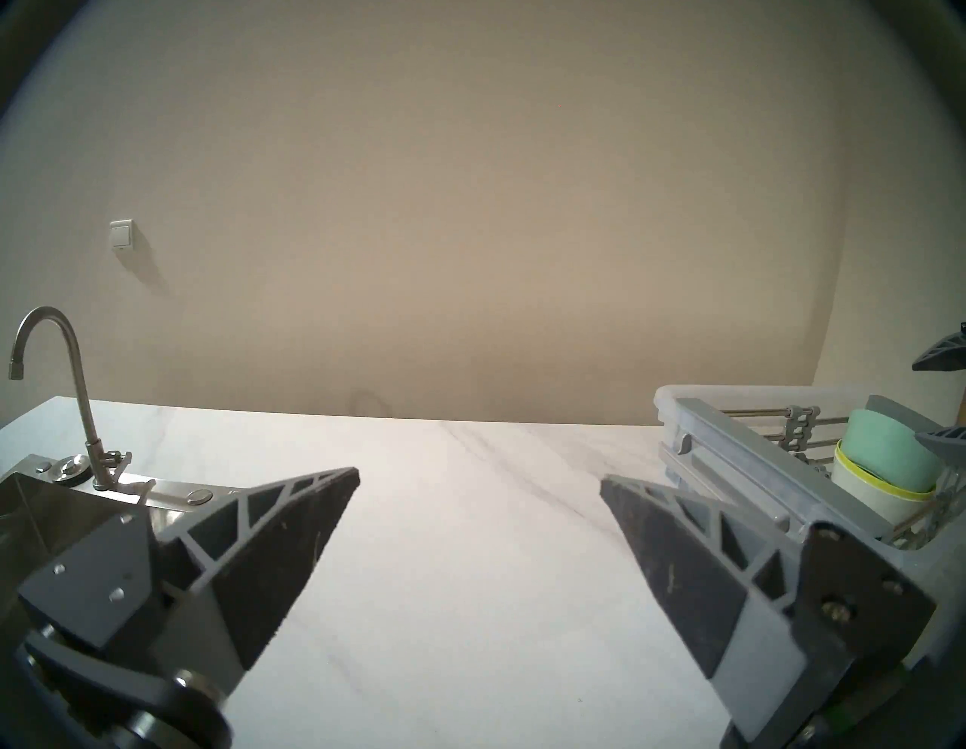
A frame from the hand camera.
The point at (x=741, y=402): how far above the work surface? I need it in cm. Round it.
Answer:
Its height is 23 centimetres.
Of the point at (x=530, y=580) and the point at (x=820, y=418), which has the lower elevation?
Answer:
The point at (x=530, y=580) is lower.
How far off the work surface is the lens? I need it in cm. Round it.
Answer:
It's 35 centimetres up.
